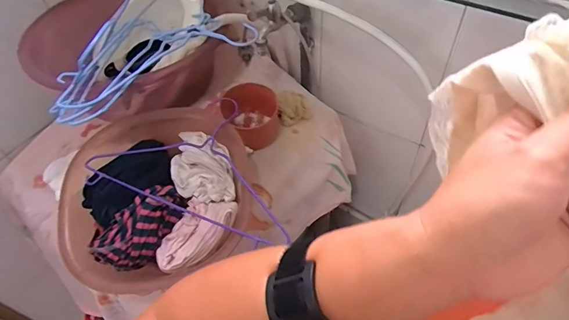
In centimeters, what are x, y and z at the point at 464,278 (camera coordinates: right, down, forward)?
(8.5, 5.6, 18.9)

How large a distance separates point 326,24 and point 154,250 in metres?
0.52

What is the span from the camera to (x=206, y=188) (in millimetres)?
621

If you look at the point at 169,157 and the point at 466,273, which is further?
the point at 169,157

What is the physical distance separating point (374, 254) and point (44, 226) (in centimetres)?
69.6

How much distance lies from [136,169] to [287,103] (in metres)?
0.30

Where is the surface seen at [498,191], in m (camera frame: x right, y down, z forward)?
(0.092, 0.013, 0.171)

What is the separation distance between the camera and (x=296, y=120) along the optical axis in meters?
0.77

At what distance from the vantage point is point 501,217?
172 millimetres

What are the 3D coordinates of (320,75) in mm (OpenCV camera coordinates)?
(79, -184, 866)

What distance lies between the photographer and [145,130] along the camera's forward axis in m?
0.69

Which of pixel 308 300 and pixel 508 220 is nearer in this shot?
pixel 508 220

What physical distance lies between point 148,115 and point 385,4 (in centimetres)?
44.0

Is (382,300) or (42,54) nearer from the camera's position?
(382,300)

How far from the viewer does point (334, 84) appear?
2.883ft

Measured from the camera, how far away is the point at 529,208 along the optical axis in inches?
6.64

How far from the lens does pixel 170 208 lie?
24.09 inches

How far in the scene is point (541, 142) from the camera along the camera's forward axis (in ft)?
0.57

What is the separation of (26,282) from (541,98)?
1.39m

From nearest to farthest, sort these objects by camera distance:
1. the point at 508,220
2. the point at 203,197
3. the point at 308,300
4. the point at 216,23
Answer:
the point at 508,220
the point at 308,300
the point at 203,197
the point at 216,23

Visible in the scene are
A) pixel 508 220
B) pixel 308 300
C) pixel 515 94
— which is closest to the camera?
pixel 508 220

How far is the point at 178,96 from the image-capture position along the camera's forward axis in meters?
0.75

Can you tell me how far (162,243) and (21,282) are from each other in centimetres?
86.2
